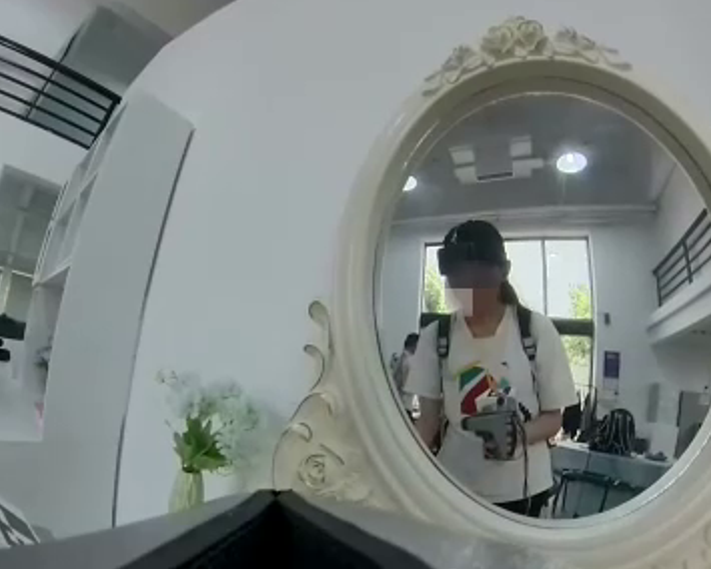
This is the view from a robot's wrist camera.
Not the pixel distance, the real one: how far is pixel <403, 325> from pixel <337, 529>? 33.5 cm
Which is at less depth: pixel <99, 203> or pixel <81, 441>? pixel <81, 441>
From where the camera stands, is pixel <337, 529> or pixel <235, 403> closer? pixel <337, 529>
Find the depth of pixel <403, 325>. 39.6 cm
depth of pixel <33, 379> 77.1 cm
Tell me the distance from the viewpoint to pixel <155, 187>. 84.5 cm
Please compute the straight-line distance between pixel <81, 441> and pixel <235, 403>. 66.7 cm
